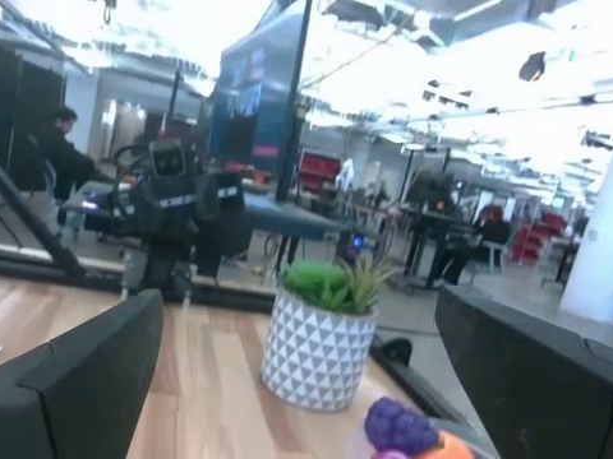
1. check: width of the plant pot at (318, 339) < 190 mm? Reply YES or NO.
YES
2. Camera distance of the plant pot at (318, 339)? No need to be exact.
Approximately 478 mm
